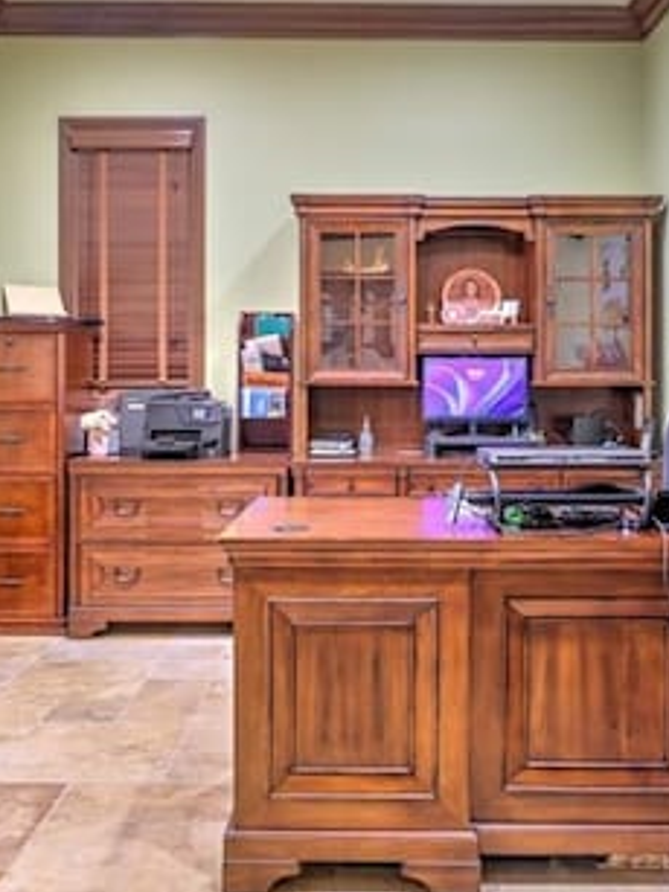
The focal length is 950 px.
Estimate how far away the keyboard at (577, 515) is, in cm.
248.0
